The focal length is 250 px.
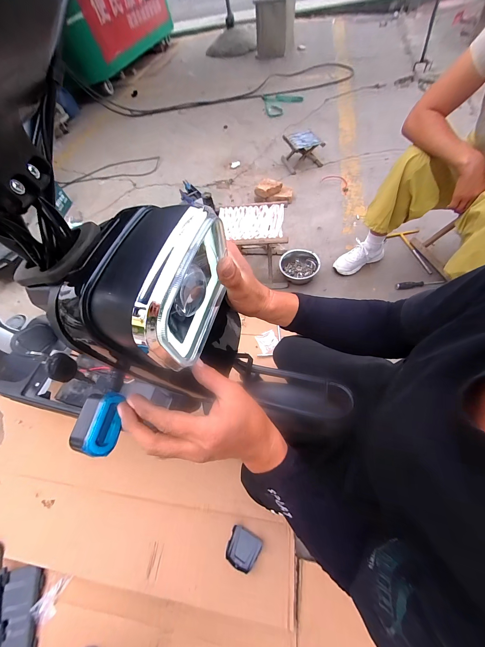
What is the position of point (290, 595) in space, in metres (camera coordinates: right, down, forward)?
(0.122, 0.690, 0.628)

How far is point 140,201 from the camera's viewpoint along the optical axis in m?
1.739

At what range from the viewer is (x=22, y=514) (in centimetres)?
79.6

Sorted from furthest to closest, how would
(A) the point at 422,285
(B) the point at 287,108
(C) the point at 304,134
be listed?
1. (B) the point at 287,108
2. (C) the point at 304,134
3. (A) the point at 422,285

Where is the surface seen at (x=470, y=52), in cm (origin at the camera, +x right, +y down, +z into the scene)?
(60.1, -71.5, 65.3)

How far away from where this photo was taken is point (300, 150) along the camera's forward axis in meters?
1.598

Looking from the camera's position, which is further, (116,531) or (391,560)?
(116,531)

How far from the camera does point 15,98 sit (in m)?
0.170

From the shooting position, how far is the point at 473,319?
0.254m

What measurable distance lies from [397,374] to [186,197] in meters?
1.482

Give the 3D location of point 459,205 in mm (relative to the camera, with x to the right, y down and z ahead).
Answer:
(652, -353, 744)

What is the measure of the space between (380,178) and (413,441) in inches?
71.20

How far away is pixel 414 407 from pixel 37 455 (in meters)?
1.181

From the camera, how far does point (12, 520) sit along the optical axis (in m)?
0.790

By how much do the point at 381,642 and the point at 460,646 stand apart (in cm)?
13.2

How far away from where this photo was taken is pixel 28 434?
941 mm

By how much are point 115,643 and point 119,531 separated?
0.234 meters

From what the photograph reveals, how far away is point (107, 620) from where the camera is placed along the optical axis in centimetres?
67.0

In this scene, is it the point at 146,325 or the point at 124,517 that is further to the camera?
the point at 124,517

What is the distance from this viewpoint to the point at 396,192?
82.8 centimetres

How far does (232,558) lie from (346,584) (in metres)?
0.517

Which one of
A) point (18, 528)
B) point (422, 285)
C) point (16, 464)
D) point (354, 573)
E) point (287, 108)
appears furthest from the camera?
point (287, 108)

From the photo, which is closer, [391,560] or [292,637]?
[391,560]
